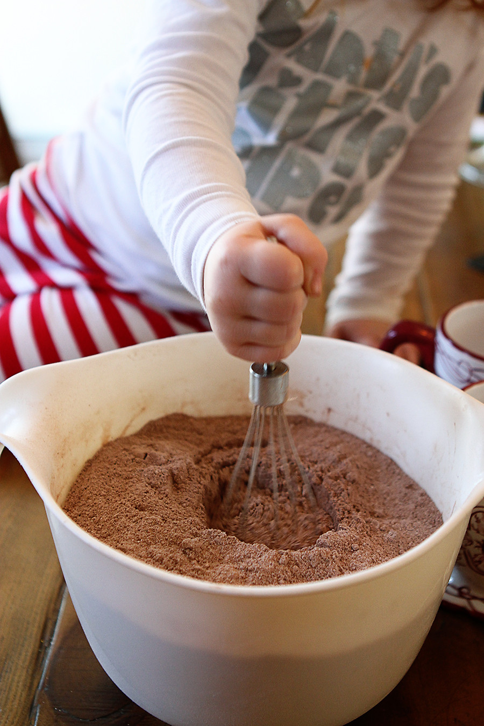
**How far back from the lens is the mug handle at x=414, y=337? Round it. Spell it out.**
sixty-two centimetres

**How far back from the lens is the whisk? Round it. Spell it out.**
fifty-one centimetres

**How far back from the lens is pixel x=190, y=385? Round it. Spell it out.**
fifty-three centimetres

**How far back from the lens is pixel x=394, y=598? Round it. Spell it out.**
thirty-six centimetres

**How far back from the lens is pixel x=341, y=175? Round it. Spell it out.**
seventy-five centimetres

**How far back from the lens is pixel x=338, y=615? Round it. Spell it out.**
thirty-five centimetres

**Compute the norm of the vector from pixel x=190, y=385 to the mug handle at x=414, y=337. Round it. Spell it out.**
nineteen centimetres

